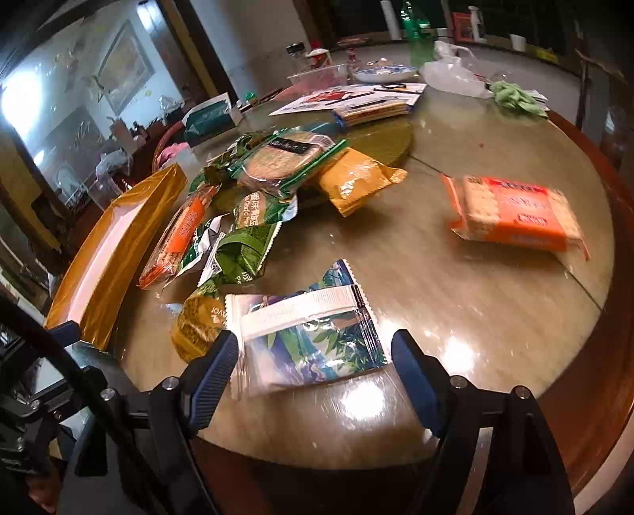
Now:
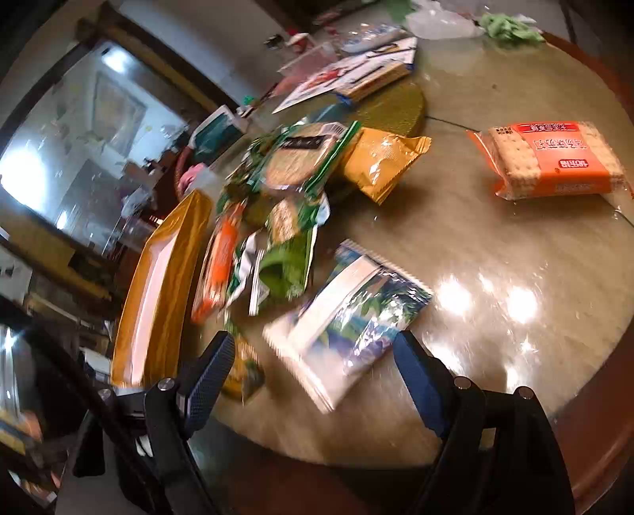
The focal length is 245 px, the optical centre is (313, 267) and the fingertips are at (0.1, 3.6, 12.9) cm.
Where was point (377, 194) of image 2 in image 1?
[345, 207]
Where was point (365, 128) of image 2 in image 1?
[350, 148]
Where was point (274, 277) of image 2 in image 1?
[229, 258]
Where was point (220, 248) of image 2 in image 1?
[184, 222]
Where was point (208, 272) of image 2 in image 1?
[168, 240]
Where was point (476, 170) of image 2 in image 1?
[440, 210]
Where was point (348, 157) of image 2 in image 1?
[327, 170]
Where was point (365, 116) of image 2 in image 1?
[353, 140]
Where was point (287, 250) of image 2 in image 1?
[248, 236]
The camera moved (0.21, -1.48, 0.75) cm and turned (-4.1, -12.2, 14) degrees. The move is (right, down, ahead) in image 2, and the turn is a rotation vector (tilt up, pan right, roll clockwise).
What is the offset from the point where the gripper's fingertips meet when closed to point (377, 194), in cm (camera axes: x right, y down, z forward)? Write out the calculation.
Same point in image 1: (345, 207)
Lens distortion: too large to triangulate
Depth by eye ≈ 15.4 cm
Right of the camera ≈ 4.3 cm
Down from the camera ≈ -4.9 cm
From the fingertips = (right, down, depth) - fingertips = (4.3, -4.9, 15.4) - (0.1, 3.6, 12.9) = (4.2, -8.5, 2.5) cm
Between the fingers? no
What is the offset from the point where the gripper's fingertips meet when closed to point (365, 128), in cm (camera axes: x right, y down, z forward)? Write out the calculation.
Same point in image 1: (350, 148)
Lens distortion: too large to triangulate
Depth by eye ≈ 17.3 cm
Right of the camera ≈ 4.2 cm
Down from the camera ≈ -11.3 cm
From the fingertips = (right, down, depth) - fingertips = (4.2, -11.3, 17.3) - (0.1, 3.6, 12.9) = (4.1, -14.9, 4.4) cm
Between the fingers? no
